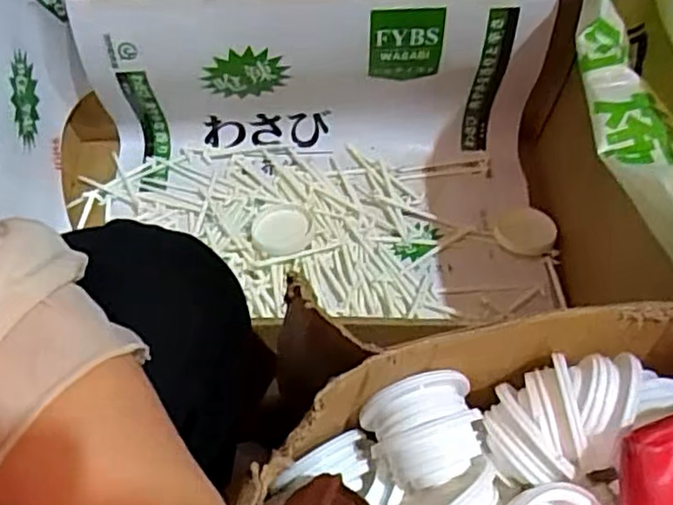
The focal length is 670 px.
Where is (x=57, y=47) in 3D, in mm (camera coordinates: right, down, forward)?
(-326, -240, 788)

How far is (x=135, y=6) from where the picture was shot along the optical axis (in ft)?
2.490

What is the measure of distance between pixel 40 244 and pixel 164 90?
608 millimetres

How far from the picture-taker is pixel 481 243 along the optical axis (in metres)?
0.894

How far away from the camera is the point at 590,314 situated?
1.385 ft

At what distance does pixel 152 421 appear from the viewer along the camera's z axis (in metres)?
0.263

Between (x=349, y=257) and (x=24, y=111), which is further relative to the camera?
(x=349, y=257)

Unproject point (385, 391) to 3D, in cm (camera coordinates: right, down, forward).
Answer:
(3.0, 8.7, 41.9)

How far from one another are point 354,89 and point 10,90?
1.357 ft

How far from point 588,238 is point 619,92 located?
40.4 centimetres

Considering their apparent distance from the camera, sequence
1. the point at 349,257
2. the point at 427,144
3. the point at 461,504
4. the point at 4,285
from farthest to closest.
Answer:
the point at 427,144, the point at 349,257, the point at 461,504, the point at 4,285

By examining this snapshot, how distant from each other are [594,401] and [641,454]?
47 mm

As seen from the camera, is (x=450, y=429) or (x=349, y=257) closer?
(x=450, y=429)

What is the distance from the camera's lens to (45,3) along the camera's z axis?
74.3cm

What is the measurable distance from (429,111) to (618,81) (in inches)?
12.83

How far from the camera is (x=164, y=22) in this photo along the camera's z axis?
77.7 centimetres

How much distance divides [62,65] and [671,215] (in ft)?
2.245

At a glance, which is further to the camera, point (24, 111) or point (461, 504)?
point (24, 111)

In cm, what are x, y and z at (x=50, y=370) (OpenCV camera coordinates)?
(-11.0, 4.5, 25.8)

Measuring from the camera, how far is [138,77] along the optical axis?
2.697ft

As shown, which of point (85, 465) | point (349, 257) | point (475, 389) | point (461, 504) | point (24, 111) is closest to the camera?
point (85, 465)

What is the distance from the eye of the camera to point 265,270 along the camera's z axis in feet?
2.747

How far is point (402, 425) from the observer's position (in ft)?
1.366
